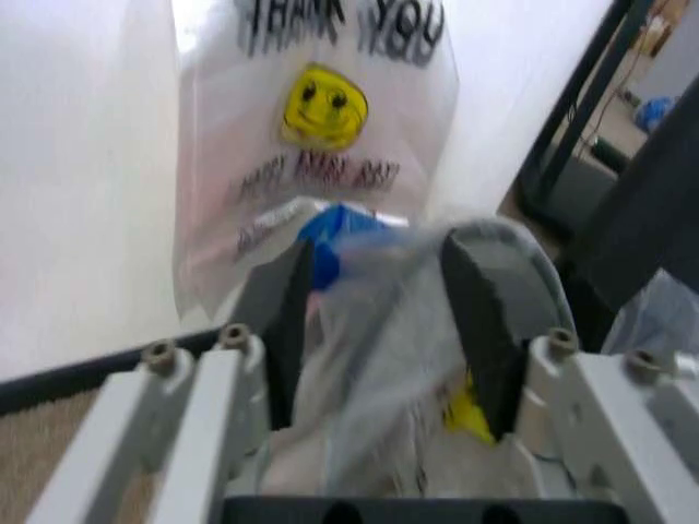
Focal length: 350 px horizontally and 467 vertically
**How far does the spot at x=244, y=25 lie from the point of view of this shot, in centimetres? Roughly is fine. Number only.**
28

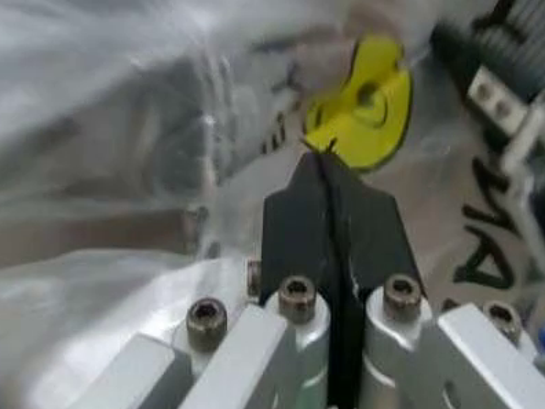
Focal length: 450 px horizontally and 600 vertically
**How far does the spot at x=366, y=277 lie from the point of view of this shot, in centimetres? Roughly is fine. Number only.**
10

